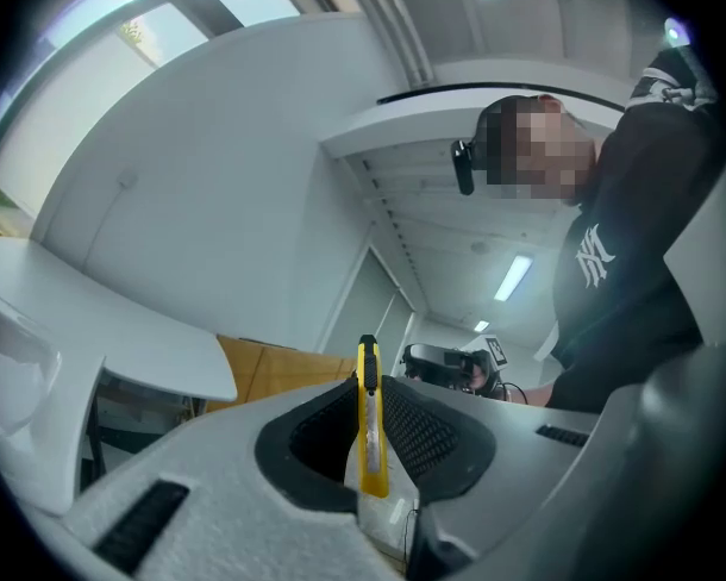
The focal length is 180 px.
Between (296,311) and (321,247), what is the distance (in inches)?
26.09

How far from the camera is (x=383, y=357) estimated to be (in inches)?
171.97

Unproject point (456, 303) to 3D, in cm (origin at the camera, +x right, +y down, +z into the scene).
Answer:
(232.9, 31.7, 419.5)

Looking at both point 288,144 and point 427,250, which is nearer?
point 288,144

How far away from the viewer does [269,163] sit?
3.438 ft

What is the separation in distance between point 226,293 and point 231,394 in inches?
32.86

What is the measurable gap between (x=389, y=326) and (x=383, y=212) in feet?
9.039

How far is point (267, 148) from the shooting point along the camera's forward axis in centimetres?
98.9

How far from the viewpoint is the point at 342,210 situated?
5.913 feet

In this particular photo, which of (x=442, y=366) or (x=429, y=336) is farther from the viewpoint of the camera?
(x=429, y=336)

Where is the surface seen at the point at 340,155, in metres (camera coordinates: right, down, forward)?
(-0.198, -1.224, 1.391)

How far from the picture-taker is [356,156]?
5.200ft

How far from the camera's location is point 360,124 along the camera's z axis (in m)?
1.088

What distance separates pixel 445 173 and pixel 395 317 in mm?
3454

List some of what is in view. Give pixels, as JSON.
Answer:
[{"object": "yellow utility knife", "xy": [369, 418]}]

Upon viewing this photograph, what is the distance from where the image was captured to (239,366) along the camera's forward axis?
3.662 ft

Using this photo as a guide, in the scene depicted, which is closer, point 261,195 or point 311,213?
point 261,195

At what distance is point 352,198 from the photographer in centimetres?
188.6
